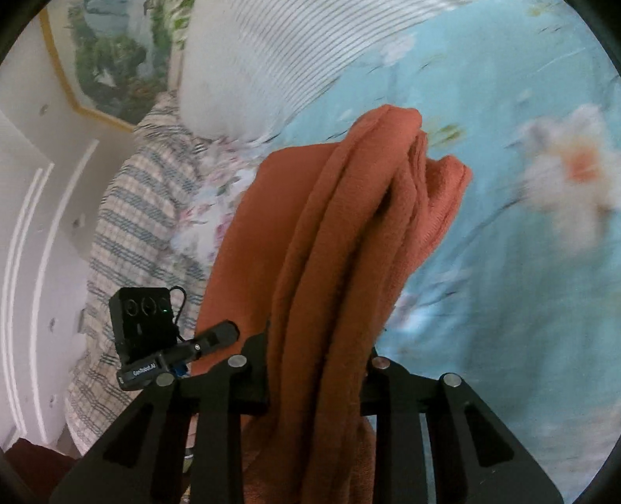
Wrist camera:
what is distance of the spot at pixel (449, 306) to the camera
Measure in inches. Approximately 5.1 in.
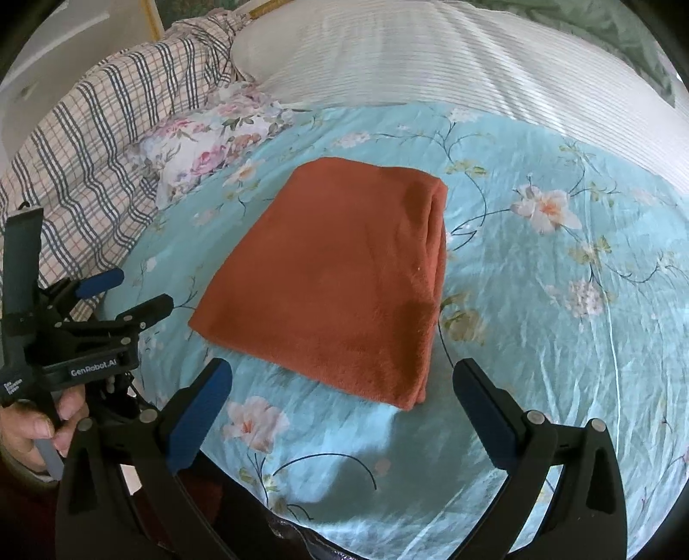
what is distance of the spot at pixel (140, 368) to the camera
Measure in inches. Approximately 10.6 in.
